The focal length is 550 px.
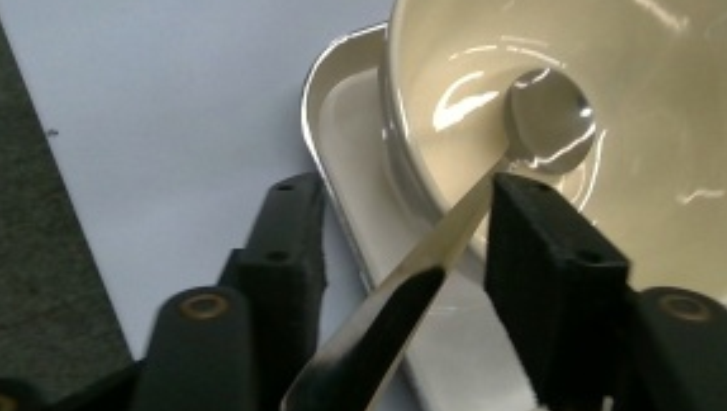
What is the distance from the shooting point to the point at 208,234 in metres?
0.174

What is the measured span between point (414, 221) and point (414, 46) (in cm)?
6.0

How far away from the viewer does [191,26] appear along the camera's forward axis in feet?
0.606

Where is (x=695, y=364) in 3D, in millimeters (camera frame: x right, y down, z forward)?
(37, 18, 61)

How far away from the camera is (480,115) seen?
196 millimetres

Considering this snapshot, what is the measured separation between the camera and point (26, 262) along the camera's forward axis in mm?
763

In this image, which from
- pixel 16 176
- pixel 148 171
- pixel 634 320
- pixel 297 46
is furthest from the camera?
pixel 16 176

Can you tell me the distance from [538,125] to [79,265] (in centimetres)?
75.7

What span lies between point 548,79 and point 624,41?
2.7 cm

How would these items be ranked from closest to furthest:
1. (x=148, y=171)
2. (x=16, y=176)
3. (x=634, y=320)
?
(x=634, y=320)
(x=148, y=171)
(x=16, y=176)

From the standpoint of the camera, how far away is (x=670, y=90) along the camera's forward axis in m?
0.185

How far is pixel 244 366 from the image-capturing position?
6.2cm

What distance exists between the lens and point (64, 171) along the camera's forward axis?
0.547 feet

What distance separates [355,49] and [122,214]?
0.308 ft

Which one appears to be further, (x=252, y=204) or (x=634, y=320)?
(x=252, y=204)

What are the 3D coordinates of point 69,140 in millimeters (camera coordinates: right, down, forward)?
(-92, -20, 169)

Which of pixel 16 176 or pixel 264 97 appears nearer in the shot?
pixel 264 97

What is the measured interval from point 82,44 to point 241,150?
6.1 cm

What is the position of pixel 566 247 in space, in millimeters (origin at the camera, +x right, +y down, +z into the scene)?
(29, 6, 80)

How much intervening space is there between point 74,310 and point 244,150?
28.03 inches

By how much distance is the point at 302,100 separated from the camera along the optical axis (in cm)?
17.3

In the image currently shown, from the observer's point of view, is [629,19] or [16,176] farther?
[16,176]

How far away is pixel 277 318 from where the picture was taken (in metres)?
0.078
